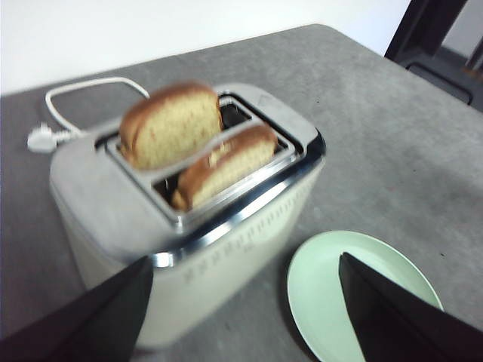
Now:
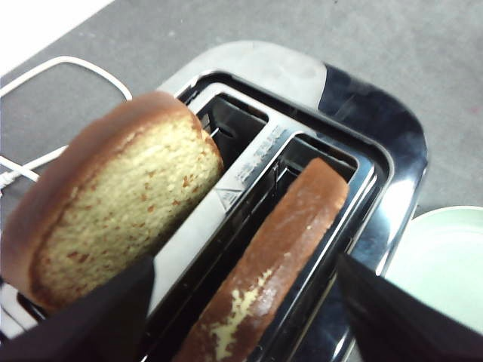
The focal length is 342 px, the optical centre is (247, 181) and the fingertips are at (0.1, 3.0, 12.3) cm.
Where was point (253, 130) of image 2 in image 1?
[242, 122]
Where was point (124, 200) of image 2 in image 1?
[178, 119]
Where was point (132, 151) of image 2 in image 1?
[190, 98]
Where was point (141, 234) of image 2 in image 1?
[174, 146]
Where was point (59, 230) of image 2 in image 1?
[155, 113]
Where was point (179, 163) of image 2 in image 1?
[204, 119]
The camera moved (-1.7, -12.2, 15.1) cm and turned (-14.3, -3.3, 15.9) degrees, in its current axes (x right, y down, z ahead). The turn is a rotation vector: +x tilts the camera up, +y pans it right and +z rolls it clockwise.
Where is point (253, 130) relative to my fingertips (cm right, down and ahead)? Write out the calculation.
In image 1: (242, 122)
Lens distortion: small
With the camera's turn undone = (242, 122) rotated by (14.3, 3.3, -15.9) degrees = (232, 31)
Parallax in y = 31 − 130 = -99 px
Pixels from centre = 31 − 181 = -150 px
Depth = (focal length × move down − pixels from centre × move ahead) / parallax = (342 × (-12.2) − (-150) × 15.1) / (-99) = (-4172.4 − (-2265)) / (-99) = -1907.4 / (-99) = 19.3 cm
Right of the camera = (x − centre x) × depth / focal length = (253 − 247) × 19.3 / 342 = 0.3 cm
Down from the camera = (y − centre y) × depth / focal length = (130 − 181) × 19.3 / 342 = -2.9 cm
Offset = (right, down, depth) − fingertips = (0.3, -2.9, 19.3) − (0.1, 3.0, 12.3) = (0.2, -5.9, 7.0) cm
Between the fingers? no
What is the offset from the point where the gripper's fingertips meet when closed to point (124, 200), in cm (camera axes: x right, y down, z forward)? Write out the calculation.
In image 1: (178, 119)
Lens distortion: small
With the camera's turn undone = (178, 119) rotated by (14.3, 3.3, -15.9) degrees = (166, 48)
Parallax in y = 48 − 200 = -152 px
Pixels from centre = 48 − 181 = -133 px
Depth = (focal length × move down − pixels from centre × move ahead) / parallax = (342 × (-12.2) − (-133) × 15.1) / (-152) = (-4172.4 − (-2008.3)) / (-152) = -2164.1 / (-152) = 14.2 cm
Right of the camera = (x − centre x) × depth / focal length = (124 − 247) × 14.2 / 342 = -5.1 cm
Down from the camera = (y − centre y) × depth / focal length = (200 − 181) × 14.2 / 342 = 0.8 cm
Offset = (right, down, depth) − fingertips = (-5.1, 0.8, 14.2) − (0.1, 3.0, 12.3) = (-5.2, -2.2, 1.9) cm
Between the fingers? no
